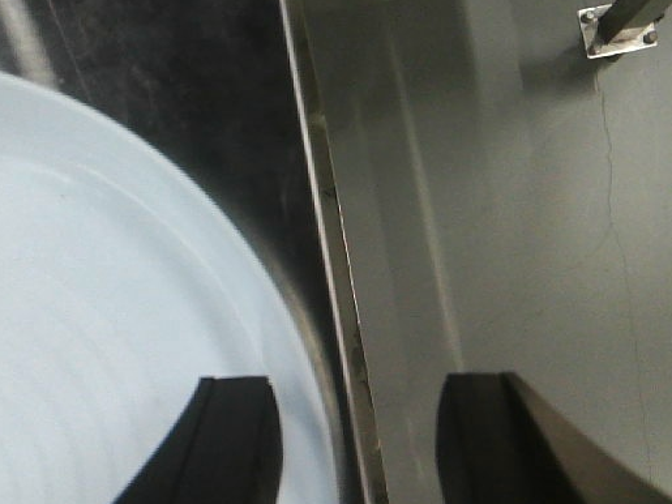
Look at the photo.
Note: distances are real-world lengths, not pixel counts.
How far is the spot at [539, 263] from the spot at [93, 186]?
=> approx. 0.853 m
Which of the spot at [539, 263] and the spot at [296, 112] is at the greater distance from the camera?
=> the spot at [539, 263]
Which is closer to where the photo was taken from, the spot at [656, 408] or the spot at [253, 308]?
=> the spot at [253, 308]
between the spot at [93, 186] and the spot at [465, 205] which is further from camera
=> the spot at [465, 205]
